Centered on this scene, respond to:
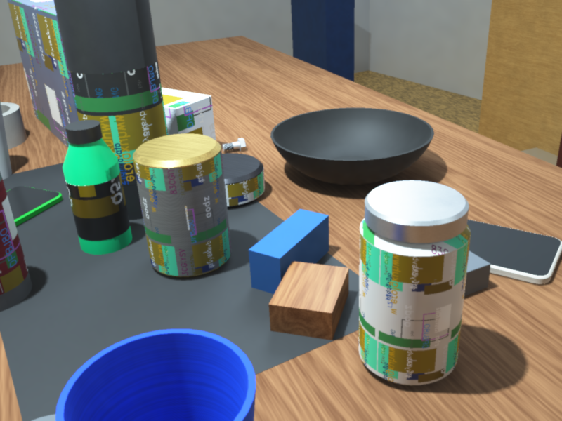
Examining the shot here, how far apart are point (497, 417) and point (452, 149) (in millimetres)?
461

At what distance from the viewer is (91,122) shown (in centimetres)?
53.4

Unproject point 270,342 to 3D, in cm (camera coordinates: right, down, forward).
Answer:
(-0.8, 9.6, 43.0)

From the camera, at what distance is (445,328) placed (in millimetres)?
361

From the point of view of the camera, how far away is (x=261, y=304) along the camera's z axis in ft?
1.551

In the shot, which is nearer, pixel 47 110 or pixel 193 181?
pixel 193 181

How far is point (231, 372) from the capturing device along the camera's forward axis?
0.265 m

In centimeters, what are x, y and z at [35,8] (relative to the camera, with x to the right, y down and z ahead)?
(-31.8, -26.3, 76.4)

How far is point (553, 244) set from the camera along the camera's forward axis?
519mm

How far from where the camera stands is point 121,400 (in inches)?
10.73

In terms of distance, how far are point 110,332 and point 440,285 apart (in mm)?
252

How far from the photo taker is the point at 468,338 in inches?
16.66

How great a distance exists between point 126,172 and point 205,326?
0.719ft

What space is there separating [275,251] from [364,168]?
0.184 meters

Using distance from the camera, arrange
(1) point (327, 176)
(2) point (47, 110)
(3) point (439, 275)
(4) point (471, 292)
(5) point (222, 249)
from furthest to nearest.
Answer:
(2) point (47, 110) → (1) point (327, 176) → (5) point (222, 249) → (4) point (471, 292) → (3) point (439, 275)

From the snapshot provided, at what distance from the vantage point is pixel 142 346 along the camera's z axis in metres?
0.272

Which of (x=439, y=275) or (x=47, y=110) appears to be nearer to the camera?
(x=439, y=275)

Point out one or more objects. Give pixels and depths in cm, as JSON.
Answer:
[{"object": "bowl", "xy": [352, 143], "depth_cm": 76.4}, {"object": "block", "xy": [310, 300], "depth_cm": 43.3}, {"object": "bottle", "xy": [95, 190], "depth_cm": 53.1}, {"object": "jar", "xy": [412, 280], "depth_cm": 34.2}]
